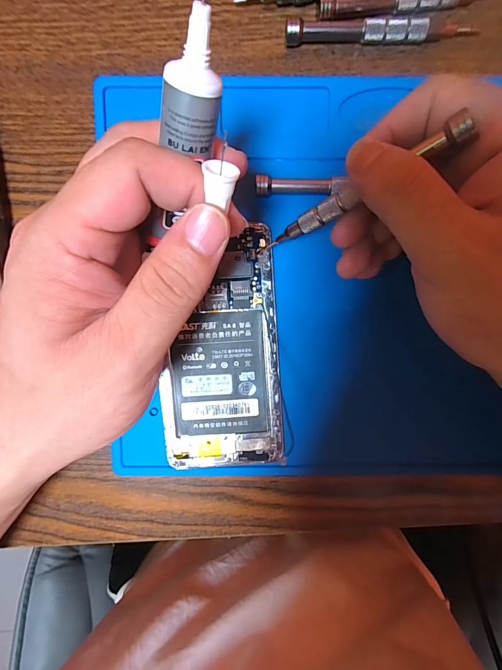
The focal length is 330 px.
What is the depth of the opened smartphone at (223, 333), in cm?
19.7
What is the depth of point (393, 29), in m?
0.172
